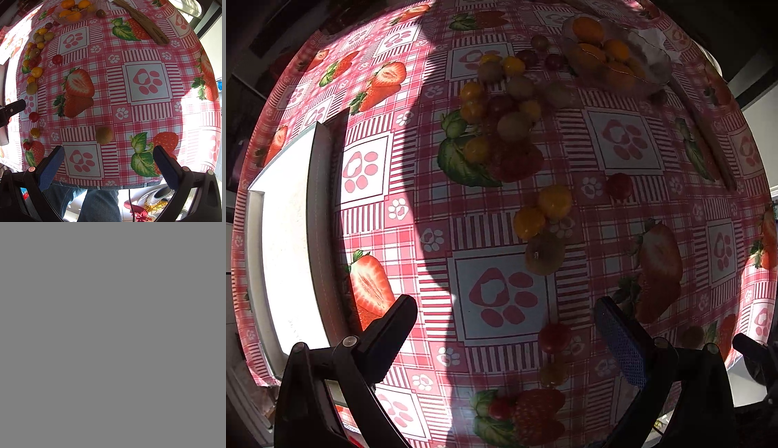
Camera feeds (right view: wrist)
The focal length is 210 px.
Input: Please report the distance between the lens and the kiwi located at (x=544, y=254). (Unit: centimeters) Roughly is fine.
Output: That's 13 centimeters.
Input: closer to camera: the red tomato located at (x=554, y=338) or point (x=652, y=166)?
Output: The red tomato located at (x=554, y=338), I think.
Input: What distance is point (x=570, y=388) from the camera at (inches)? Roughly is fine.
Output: It's 5 inches away.
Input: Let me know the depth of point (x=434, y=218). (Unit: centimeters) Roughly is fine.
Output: 16 centimeters from the camera.
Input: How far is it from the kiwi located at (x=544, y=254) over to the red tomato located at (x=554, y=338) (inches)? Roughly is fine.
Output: approx 2 inches
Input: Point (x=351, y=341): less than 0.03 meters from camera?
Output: nope
